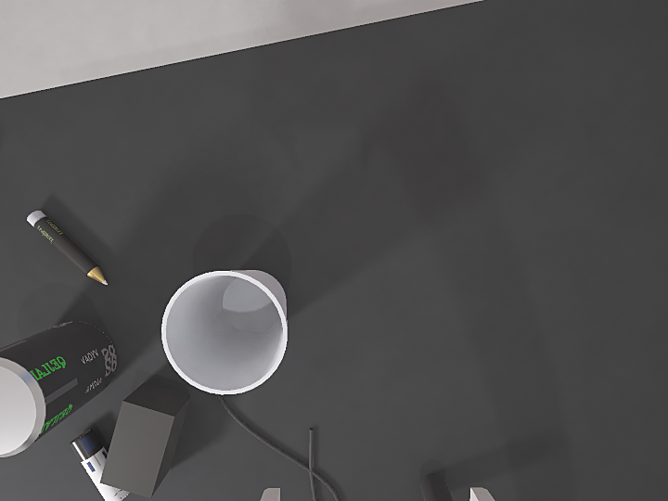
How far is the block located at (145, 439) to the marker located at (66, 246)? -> 183mm
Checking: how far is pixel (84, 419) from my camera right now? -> 428mm
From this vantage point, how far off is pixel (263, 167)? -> 406mm
